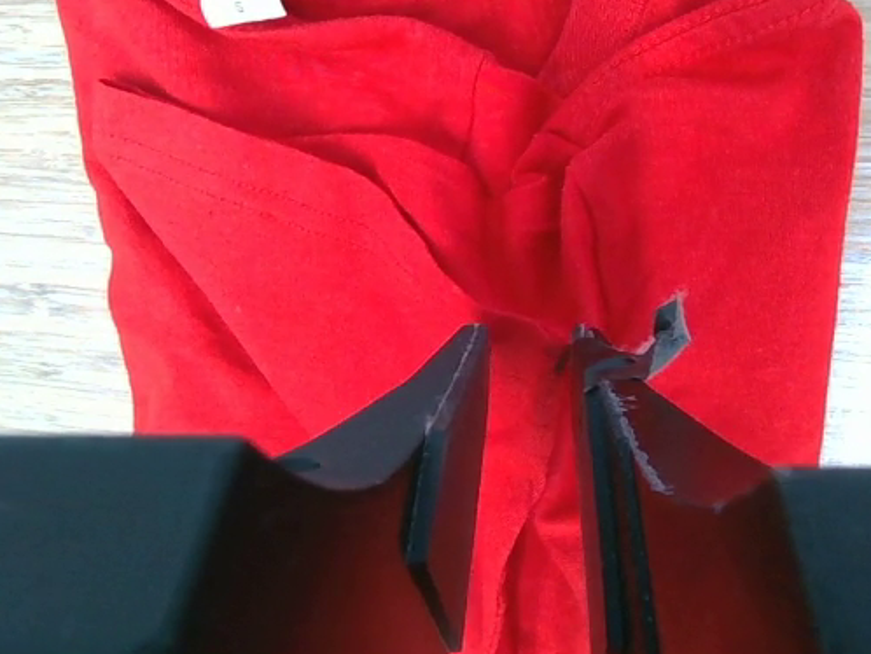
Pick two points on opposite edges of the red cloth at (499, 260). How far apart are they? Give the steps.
Real size ≈ 20.5 cm
Opposite edges: (114, 260), (838, 260)
Size in pixels = 838 - 114 = 724 px
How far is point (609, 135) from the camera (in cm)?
16.4
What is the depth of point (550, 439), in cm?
17.7
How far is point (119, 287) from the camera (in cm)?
20.6
